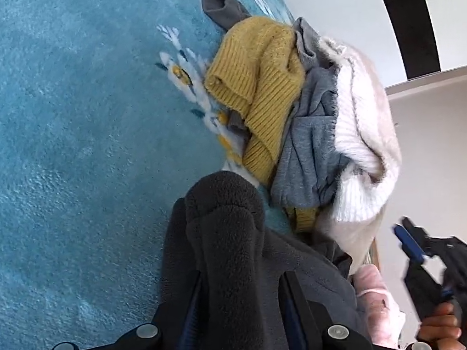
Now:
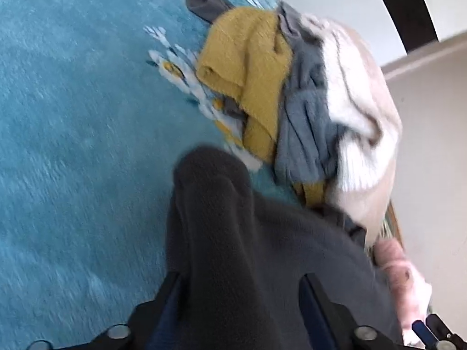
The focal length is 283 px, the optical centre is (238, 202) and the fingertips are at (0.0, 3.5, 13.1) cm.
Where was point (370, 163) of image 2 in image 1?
[369, 198]
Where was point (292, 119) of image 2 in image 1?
[296, 144]
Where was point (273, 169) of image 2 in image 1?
[269, 192]
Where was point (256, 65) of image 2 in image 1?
[267, 81]
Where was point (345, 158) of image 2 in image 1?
[343, 190]
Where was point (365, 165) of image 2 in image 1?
[363, 200]
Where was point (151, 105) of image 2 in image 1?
[156, 113]
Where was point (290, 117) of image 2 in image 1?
[295, 141]
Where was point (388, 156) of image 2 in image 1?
[387, 193]
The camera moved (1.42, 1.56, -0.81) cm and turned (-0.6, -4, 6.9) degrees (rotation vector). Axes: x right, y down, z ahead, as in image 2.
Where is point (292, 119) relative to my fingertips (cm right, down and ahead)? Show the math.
Match in image 1: (296, 144)
Lens distortion: small
Without the rotation = (296, 144) rotated by (0.6, 4, -6.9) degrees = (309, 132)
Disparity in x = 309 − 292 = 17 px
Pixels from centre = 309 − 238 = 71 px
Depth = (focal length × move right − pixels from centre × move ahead) ÷ disparity = (283 × 1.42 − 71 × (-0.81)) ÷ 17 = (401.86 − (-57.51)) ÷ 17 = 459.37 ÷ 17 = 27.0 cm
Right of the camera ≈ 5.5 cm
Down from the camera ≈ -8.3 cm
From the fingertips = (right, down, depth) − fingertips = (5.5, -8.3, 27.0) − (0.0, 3.5, 13.1) = (5.5, -11.8, 13.9) cm
Between the fingers? no
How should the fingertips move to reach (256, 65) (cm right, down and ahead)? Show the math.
Match in image 1: (267, 81)
Lens distortion: significant, but it mostly cancels in the depth
Without the rotation = (267, 81) rotated by (0.6, 4, -6.9) degrees = (272, 73)
Disparity in x = 272 − 256 = 16 px
Pixels from centre = 272 − 238 = 34 px
Depth = (focal length × move right − pixels from centre × move ahead) ÷ disparity = (283 × 1.42 − 34 × (-0.81)) ÷ 16 = (401.86 − (-27.54)) ÷ 16 = 429.4 ÷ 16 = 26.8 cm
Right of the camera ≈ 1.9 cm
Down from the camera ≈ -14.2 cm
From the fingertips = (right, down, depth) − fingertips = (1.9, -14.2, 26.8) − (0.0, 3.5, 13.1) = (1.9, -17.7, 13.7) cm
Between the fingers? no
